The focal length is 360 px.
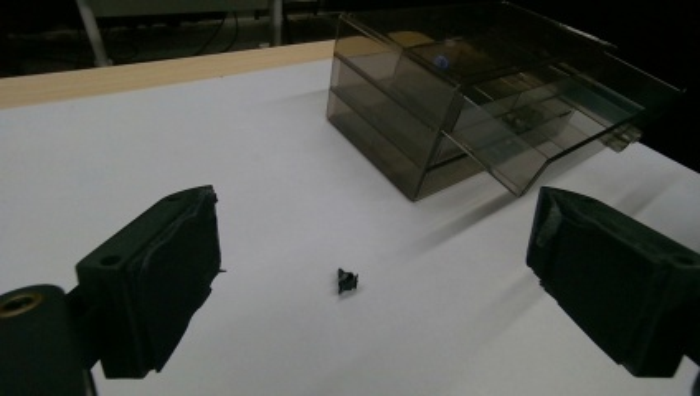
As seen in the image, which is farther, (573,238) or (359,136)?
(359,136)

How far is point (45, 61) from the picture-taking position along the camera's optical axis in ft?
4.664

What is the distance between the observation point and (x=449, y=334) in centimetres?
21.9

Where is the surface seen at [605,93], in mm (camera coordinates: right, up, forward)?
(248, 103, 347)

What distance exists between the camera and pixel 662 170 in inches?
15.40

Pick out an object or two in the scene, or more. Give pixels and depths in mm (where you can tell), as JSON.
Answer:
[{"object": "tiny black screw", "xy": [347, 281], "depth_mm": 224}, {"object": "smoked clear drawer box", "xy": [486, 99]}]

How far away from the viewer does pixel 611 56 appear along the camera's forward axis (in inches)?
13.08

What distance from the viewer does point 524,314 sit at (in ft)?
0.778

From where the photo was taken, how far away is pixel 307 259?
241 mm

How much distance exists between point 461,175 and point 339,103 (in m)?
0.129

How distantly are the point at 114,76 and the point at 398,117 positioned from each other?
1.027 feet

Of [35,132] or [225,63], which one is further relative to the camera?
[225,63]

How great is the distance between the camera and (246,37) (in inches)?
71.67

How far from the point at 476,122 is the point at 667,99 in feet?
0.671

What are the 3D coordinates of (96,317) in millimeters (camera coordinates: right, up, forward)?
(-45, -21, 64)

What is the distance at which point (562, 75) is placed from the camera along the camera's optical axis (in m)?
0.307

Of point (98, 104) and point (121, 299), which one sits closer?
point (121, 299)
